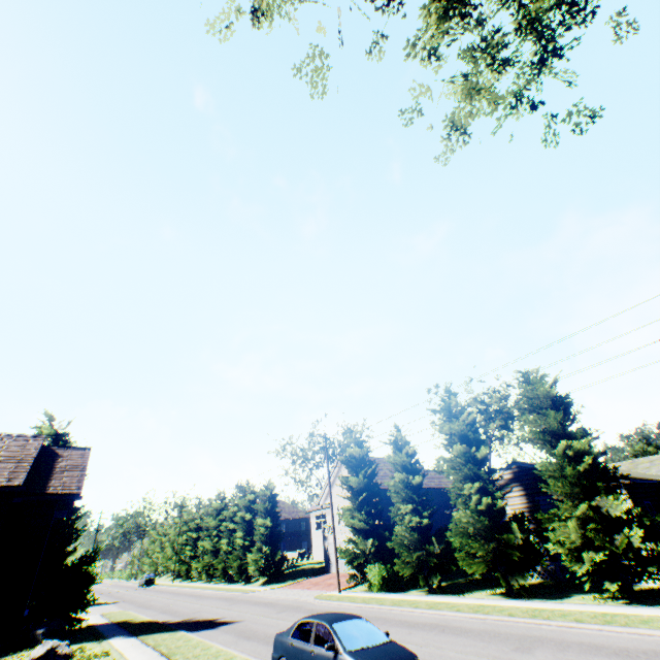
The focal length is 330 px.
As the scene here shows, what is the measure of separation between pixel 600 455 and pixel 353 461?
18.1 m

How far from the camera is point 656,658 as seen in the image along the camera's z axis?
8773mm

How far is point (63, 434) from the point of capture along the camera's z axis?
26.5 meters

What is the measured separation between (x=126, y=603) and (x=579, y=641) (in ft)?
140

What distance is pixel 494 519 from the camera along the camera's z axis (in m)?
19.5

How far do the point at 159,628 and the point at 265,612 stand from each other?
626cm

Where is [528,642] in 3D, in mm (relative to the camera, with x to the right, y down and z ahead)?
(6561, 10344, 10906)

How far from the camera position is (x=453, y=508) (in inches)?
974

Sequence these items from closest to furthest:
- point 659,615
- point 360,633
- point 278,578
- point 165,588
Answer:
point 360,633 → point 659,615 → point 278,578 → point 165,588

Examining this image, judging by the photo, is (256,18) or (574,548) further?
(574,548)

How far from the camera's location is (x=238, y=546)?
137ft

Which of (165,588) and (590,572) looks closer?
(590,572)

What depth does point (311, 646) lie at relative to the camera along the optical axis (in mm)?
8938

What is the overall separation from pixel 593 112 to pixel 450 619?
784 inches

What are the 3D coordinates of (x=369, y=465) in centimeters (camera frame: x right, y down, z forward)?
(355, 1214, 2953)

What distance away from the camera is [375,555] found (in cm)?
2519

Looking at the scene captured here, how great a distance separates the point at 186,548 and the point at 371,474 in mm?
47055

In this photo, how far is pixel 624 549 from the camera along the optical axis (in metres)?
14.2

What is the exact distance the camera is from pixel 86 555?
24.8m

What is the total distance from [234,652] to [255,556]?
92.6ft

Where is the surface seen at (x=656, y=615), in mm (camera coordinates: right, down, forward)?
(11606, 10139, 11734)

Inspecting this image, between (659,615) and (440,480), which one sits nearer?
(659,615)

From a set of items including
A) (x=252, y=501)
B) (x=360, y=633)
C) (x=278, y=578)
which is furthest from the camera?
(x=252, y=501)
